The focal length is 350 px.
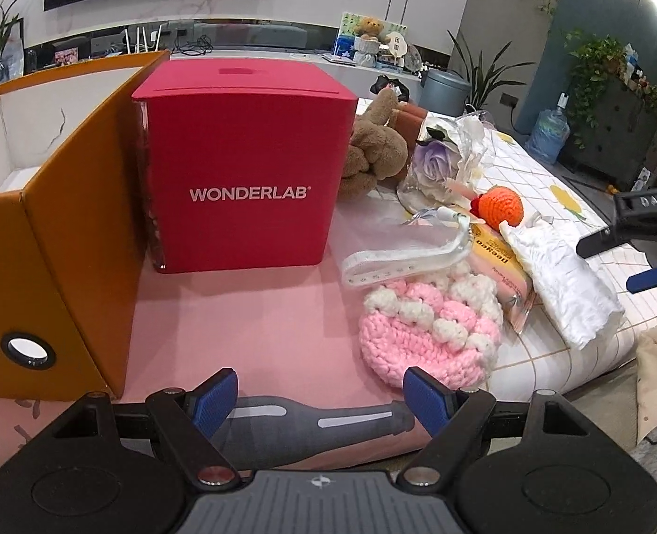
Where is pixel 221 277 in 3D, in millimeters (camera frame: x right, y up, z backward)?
(-68, -6, -217)

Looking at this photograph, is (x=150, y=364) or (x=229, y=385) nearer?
(x=229, y=385)

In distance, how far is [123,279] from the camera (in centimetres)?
16.6

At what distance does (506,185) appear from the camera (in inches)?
17.59

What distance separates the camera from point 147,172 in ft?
0.535

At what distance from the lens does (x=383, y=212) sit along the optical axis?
30.1 centimetres

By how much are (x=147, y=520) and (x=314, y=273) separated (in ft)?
0.652

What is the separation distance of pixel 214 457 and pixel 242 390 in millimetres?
103

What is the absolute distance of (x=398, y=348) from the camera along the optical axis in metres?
0.185

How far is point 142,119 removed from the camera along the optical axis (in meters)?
0.143

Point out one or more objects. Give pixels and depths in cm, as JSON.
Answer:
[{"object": "red cube carton marked WONDERLAB", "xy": [243, 174], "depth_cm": 18.1}, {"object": "pink-and-white crocheted pouch", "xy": [431, 333], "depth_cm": 18.9}, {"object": "yellow printed packet", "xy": [504, 277], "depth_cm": 23.2}, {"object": "big open orange storage box", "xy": [51, 239], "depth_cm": 8.4}]

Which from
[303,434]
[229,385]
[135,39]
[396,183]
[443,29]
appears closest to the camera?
[229,385]

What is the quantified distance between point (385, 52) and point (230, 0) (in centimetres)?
88.1

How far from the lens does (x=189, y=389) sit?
15.6 centimetres

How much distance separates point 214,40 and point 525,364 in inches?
77.09

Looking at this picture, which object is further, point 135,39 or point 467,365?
point 135,39

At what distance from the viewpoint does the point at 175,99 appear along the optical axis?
14.1 centimetres

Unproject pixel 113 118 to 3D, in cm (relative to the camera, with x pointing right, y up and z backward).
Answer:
(-10.4, 7.6, -13.8)
